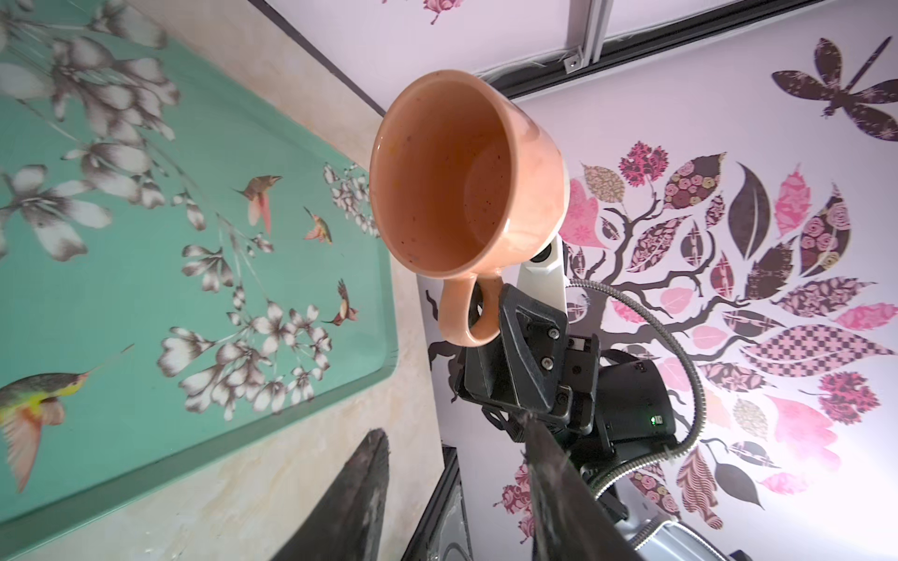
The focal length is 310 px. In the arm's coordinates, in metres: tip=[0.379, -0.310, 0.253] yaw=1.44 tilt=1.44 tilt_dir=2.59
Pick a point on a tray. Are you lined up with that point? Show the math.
Tray: at (145, 154)
Spot straight below the gripper: (1, 481)
Offset right in the image ≈ -0.048 m, ignoring height (the point only appears right of the landing spot because of the viewpoint)
Offset up in the image ≈ 0.185 m
Image right, in the arm's axes = (cos(yaw), sin(yaw)) = (cos(1.44), sin(1.44)) = (0.130, 0.991)
Image up, in the arm's axes = (-sin(yaw), cos(yaw)) = (-0.991, 0.130)
Move = offset right × image right + offset up × image up = -0.048 × (0.130, 0.991) + 0.185 × (-0.991, 0.130) = (-0.190, -0.024) m
Goal = tip + move = (0.379, -0.310) + (-0.190, -0.024) = (0.189, -0.334) m
Distance to move = √((-0.190)² + (-0.024)²) = 0.192 m
Lined up (within 0.02 m)? 0.192 ≥ 0.02, so no
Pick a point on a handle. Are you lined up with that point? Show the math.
Handle: at (475, 335)
Spot straight below the gripper: (1, 481)
Offset right in the image ≈ 0.049 m
Offset up in the image ≈ 0.059 m
Image right, in the arm's axes = (cos(yaw), sin(yaw)) = (cos(1.44), sin(1.44)) = (0.130, 0.991)
Image up, in the arm's axes = (-sin(yaw), cos(yaw)) = (-0.991, 0.130)
Move = offset right × image right + offset up × image up = 0.049 × (0.130, 0.991) + 0.059 × (-0.991, 0.130) = (-0.052, 0.056) m
Goal = tip + move = (0.379, -0.310) + (-0.052, 0.056) = (0.327, -0.254) m
Distance to move = √((-0.052)² + 0.056²) = 0.076 m
Lined up (within 0.02 m)? 0.076 ≥ 0.02, so no
